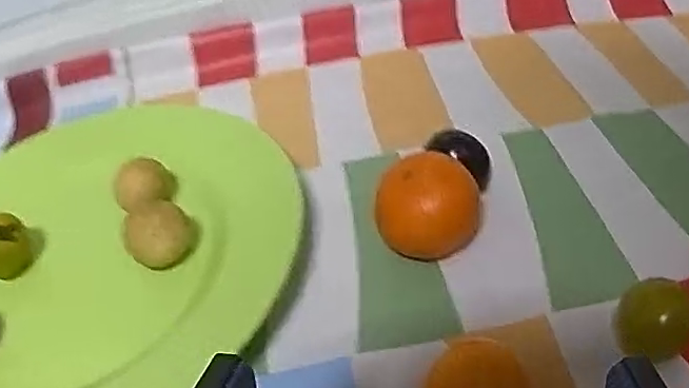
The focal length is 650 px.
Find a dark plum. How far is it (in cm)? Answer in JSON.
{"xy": [459, 155], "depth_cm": 27.0}
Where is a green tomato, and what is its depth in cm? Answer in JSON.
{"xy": [656, 318], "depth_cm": 19.6}
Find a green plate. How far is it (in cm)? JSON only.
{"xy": [225, 158], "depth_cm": 29.2}
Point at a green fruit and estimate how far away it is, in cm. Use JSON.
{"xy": [3, 244], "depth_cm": 23.9}
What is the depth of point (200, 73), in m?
0.389
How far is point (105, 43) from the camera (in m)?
0.377
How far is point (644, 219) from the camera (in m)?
0.262
